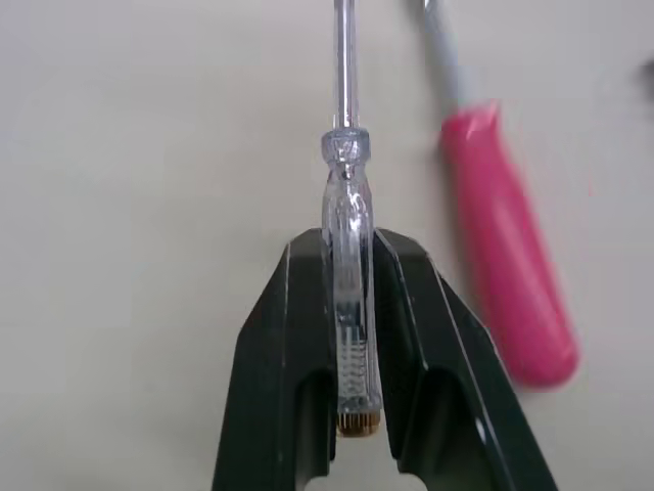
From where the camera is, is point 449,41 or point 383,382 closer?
point 383,382

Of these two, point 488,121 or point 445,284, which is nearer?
point 445,284

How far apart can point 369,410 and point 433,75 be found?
0.110 metres

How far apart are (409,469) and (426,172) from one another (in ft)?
0.287

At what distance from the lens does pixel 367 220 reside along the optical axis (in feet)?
0.303

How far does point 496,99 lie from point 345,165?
0.221 feet

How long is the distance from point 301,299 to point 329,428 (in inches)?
0.81

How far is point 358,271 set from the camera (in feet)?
0.279

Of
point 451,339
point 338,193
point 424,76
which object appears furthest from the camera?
point 424,76

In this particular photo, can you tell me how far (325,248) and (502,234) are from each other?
52mm

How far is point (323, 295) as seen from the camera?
67mm

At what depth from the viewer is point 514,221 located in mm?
107

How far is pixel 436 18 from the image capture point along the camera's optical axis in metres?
0.140

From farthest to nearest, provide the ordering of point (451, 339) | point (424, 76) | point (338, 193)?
point (424, 76)
point (338, 193)
point (451, 339)

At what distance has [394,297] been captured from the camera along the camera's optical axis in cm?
6.8

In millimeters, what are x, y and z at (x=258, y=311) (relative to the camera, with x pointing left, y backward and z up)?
(12, -66, -11)

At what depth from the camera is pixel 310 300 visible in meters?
0.066

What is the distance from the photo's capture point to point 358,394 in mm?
80

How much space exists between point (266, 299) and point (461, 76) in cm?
10.9

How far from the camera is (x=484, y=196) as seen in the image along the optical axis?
0.110 metres

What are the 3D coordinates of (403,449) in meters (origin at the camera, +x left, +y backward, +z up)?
(-0.012, -0.066, -0.034)

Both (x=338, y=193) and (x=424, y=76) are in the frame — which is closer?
(x=338, y=193)

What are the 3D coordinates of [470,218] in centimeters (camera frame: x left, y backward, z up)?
(-4.0, -11.2, 0.8)
